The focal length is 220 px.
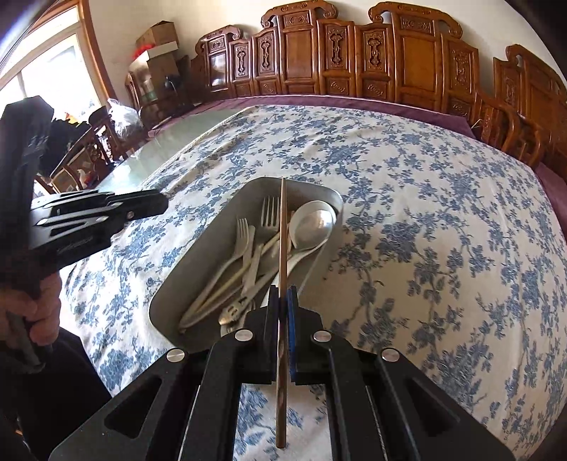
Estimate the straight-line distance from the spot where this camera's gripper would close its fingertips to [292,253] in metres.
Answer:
0.11

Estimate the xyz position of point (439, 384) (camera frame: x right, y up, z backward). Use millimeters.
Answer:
(142, -131, -124)

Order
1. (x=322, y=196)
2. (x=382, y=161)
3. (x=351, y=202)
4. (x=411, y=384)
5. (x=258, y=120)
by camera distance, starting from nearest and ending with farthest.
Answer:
(x=411, y=384) → (x=322, y=196) → (x=351, y=202) → (x=382, y=161) → (x=258, y=120)

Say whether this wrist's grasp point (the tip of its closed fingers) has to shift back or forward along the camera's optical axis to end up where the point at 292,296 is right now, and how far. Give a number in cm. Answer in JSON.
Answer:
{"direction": "back", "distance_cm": 2.0}

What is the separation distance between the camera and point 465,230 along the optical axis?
0.719ft

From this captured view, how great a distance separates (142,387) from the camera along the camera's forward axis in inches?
1.87

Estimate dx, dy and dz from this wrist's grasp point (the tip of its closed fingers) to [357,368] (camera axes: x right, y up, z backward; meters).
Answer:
(0.024, -0.006, 0.069)

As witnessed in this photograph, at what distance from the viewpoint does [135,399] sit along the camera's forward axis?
4.2cm

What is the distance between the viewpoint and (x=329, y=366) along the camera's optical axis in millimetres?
65

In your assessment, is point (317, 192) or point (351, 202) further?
point (351, 202)

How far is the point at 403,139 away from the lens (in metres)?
0.38

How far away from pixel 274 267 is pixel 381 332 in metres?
0.13

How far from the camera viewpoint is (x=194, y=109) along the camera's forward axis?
1411 millimetres

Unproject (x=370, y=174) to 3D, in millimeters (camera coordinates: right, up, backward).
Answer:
(141, 103, -316)

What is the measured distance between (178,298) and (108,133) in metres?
1.85

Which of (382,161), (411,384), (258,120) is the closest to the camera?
(411,384)

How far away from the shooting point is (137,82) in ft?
3.92

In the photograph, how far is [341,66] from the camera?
0.91m

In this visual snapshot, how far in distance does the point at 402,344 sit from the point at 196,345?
19.9 cm

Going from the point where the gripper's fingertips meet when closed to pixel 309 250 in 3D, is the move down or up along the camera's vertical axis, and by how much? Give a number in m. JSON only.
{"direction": "up", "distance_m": 0.024}

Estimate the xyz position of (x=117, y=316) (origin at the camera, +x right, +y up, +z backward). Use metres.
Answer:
(-0.229, -0.107, -0.226)

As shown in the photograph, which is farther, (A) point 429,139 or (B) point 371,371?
(A) point 429,139

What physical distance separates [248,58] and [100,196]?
1.58 meters

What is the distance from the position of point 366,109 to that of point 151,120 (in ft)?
5.12

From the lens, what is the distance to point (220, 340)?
0.245ft

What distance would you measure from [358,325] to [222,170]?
0.36 m

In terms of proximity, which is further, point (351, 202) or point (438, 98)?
point (438, 98)
